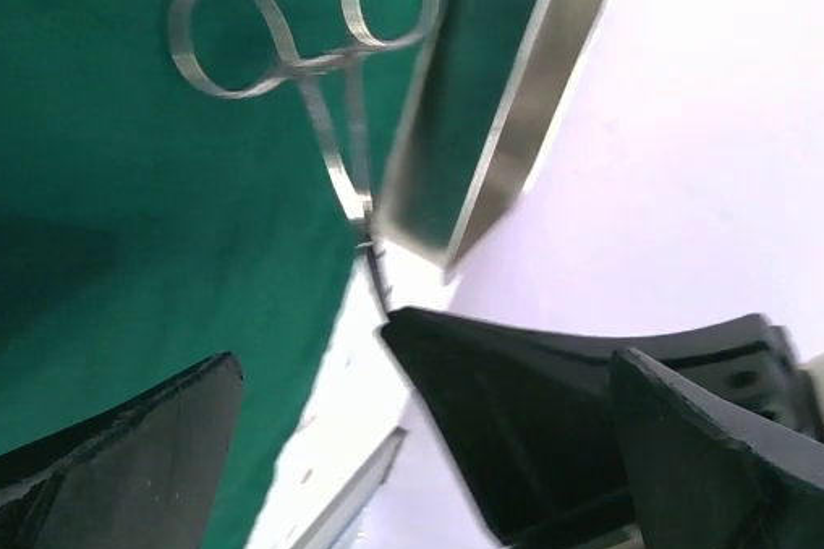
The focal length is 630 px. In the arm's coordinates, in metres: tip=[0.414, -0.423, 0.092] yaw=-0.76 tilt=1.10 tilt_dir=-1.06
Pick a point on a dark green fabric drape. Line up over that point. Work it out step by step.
Dark green fabric drape: at (133, 225)
Going straight down, the gripper lands at: (169, 221)
Gap right in the image ≈ -0.008 m
Gap up in the image ≈ 0.009 m
Image right, in the arm's axes = (cos(yaw), sin(yaw)) = (cos(-0.76), sin(-0.76)) = (0.725, -0.689)
Image up, in the arm's axes = (-sin(yaw), cos(yaw)) = (0.689, 0.725)
Move = gap right × image right + gap up × image up = -0.008 × (0.725, -0.689) + 0.009 × (0.689, 0.725) = (0.000, 0.012) m
Goal = tip + move = (0.414, -0.423) + (0.000, 0.012) = (0.414, -0.411) m
Distance to move = √(0.000² + 0.012²) = 0.012 m
Already lined up (within 0.02 m)? 0.012 < 0.02, so yes
